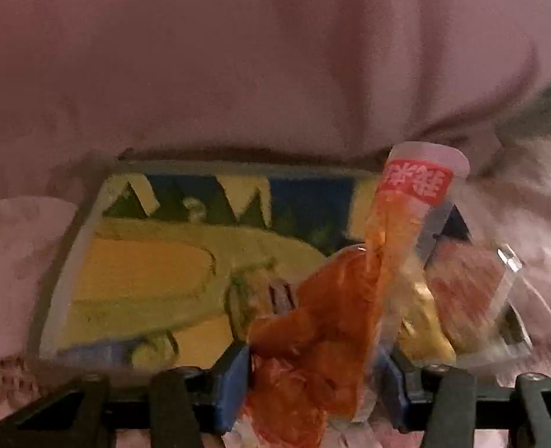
depth of the big pink quilt seen at (190, 2)
Answer in cm. Reply in plain English. Answer: The range from the camera to the big pink quilt seen at (190, 2) is 46.6 cm.
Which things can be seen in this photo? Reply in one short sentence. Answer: There are dark gripper fingers, a shiny orange packet, a shallow box with other wrapped items in it, and pinkish fabric.
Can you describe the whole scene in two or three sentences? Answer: Dark gripper fingers at the bottom of the view are around a shiny orange packet with a pinkish-red top end. Behind it is a shallow box with a blue, green and yellow pattern, with a yellowish item and a reddish wrapped item towards its right side. Pinkish fabric surrounds the box.
Please verify whether the lens is less than 90 cm from the surface at (23, 164). Answer: Yes
How much farther into the scene does the surface at (339, 146) lie than the surface at (22, 210)? Answer in cm. Reply in plain English. Answer: The depth of the surface at (339, 146) exceeds that of the surface at (22, 210) by 14.4 cm.
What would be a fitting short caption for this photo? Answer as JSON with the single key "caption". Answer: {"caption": "A gripper with a shiny orange packet in front of a shallow patterned box on pink fabric"}
If you measured straight from the orange snack packet seen at (325, 326) to the big pink quilt seen at (190, 2) with a ruler, what would you get? Answer in cm. Reply in plain English. Answer: The Euclidean distance from the orange snack packet seen at (325, 326) to the big pink quilt seen at (190, 2) measures 45.8 cm.
